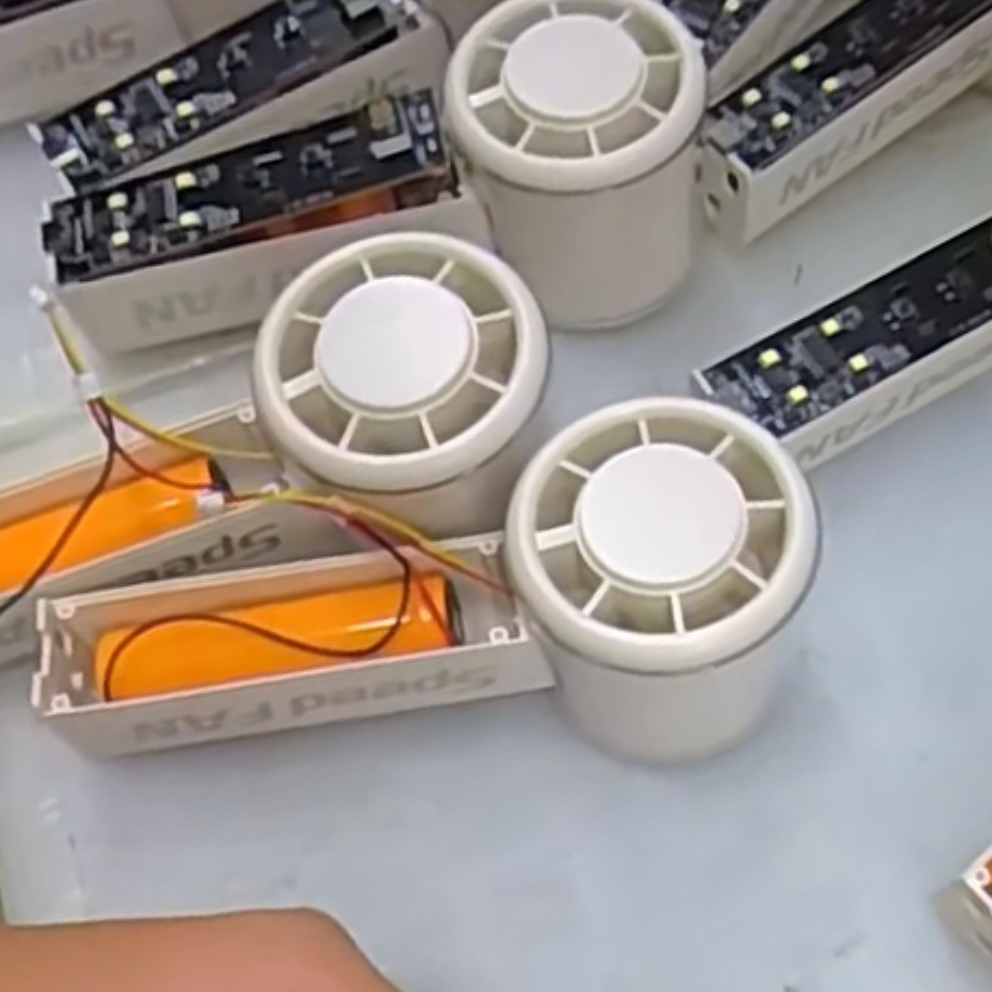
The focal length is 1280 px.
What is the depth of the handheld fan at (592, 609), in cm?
26.8
